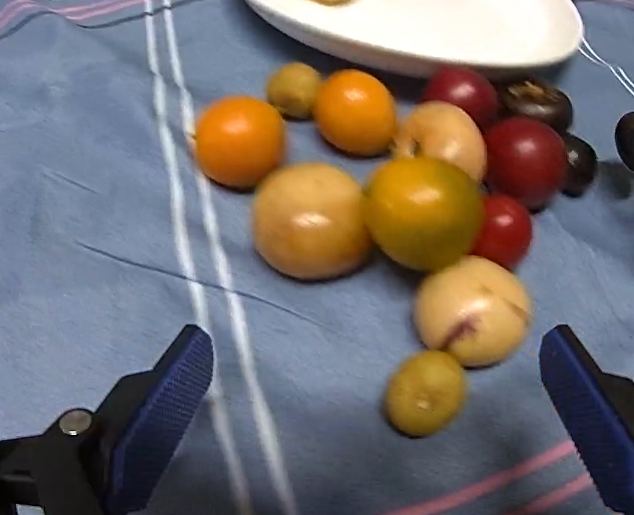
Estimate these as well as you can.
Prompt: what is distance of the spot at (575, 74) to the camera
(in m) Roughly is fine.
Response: The depth is 0.26 m.

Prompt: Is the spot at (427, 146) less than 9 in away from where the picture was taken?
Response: Yes

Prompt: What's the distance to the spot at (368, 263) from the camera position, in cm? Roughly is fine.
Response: It's about 18 cm away.

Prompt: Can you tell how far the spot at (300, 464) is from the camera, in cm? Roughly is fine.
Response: About 13 cm from the camera.

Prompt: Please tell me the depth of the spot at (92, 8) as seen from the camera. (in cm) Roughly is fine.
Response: Maybe 27 cm.

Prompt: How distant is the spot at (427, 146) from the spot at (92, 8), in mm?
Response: Estimated: 266 mm.

